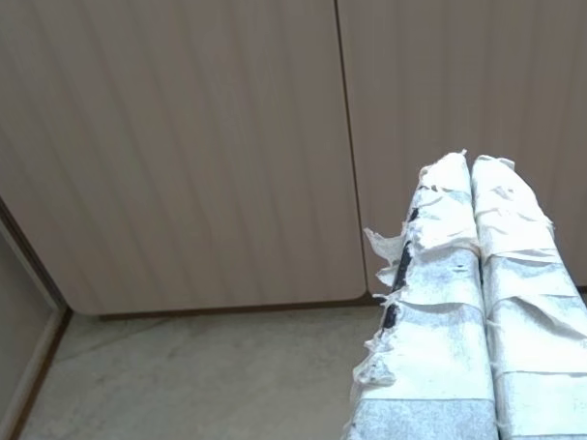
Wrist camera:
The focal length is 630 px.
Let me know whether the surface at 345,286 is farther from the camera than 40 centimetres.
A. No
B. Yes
B.
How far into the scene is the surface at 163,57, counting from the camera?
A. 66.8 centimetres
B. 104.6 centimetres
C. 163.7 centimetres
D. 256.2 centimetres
A.
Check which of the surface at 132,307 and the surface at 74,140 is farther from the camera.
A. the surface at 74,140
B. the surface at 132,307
B.
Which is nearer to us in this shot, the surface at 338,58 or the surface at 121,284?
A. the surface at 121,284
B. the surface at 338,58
B.
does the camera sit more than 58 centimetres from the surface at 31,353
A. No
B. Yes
B.
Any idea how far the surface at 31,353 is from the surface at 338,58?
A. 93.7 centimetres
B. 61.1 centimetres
B.
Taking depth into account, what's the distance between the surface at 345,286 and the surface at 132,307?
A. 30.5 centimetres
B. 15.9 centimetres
A.
